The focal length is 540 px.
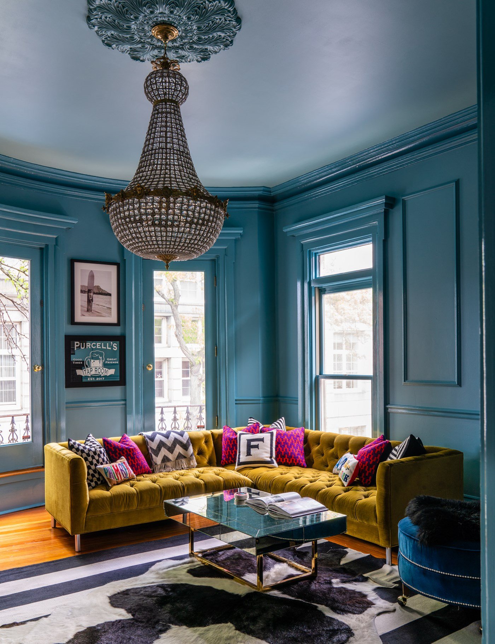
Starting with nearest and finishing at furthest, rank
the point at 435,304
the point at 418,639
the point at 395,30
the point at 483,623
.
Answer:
the point at 483,623 < the point at 418,639 < the point at 395,30 < the point at 435,304

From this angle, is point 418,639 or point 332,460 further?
point 332,460

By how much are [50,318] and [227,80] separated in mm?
2968

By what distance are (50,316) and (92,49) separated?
9.34ft

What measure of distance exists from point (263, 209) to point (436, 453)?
11.1ft

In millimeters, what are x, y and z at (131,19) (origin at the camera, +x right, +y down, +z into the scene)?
(-613, -1594, 2861)

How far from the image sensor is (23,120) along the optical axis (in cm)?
418

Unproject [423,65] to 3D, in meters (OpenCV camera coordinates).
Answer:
(1.11, -1.62, 3.43)

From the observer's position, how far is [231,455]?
201 inches

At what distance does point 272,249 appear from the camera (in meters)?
6.16

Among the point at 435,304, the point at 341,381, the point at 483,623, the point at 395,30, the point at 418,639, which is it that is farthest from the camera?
the point at 341,381

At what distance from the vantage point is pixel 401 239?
15.3 feet

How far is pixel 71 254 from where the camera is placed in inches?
217

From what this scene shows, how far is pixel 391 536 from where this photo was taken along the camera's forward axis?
138 inches

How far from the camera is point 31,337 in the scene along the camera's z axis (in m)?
5.27

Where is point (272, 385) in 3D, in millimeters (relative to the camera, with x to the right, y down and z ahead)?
(280, 716, 6082)

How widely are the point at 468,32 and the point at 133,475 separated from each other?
3.86m

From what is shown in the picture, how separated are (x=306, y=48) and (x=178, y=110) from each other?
2.79 feet

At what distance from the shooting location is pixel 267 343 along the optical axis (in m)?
6.08

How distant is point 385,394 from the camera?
4.71 meters

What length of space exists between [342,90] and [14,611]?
378 cm

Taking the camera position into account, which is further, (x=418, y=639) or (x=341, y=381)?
(x=341, y=381)

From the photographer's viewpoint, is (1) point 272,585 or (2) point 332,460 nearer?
(1) point 272,585
